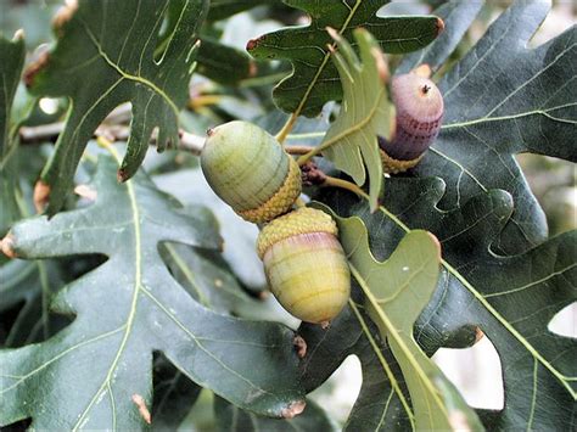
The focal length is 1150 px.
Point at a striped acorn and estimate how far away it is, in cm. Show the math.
Location: (306, 264)
Opposite edges: (287, 214), (326, 323)
Size in pixels = sqrt((326 - 287)^2 + (323 - 214)^2) = 116 px
Real size: about 2.8 cm
Distance from the camera = focal length * real size / size in pixels = 1150 * 2.8 / 116 = 27.8 cm
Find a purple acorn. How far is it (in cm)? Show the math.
Location: (412, 121)
Opposite edges: (398, 172), (425, 69)
Size in pixels = sqrt((425 - 398)^2 + (172 - 69)^2) = 106 px
Real size: about 2.6 cm
Distance from the camera = focal length * real size / size in pixels = 1150 * 2.6 / 106 = 28.2 cm
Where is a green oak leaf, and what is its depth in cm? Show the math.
Location: (359, 112)
Opposite edges: (360, 29), (373, 207)
Size in pixels = sqrt((373 - 360)^2 + (207 - 29)^2) = 178 px
Real size: about 4.2 cm
Distance from the camera = focal length * real size / size in pixels = 1150 * 4.2 / 178 = 27.1 cm
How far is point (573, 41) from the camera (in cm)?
30.4
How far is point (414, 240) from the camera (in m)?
0.265
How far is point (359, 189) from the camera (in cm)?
31.0
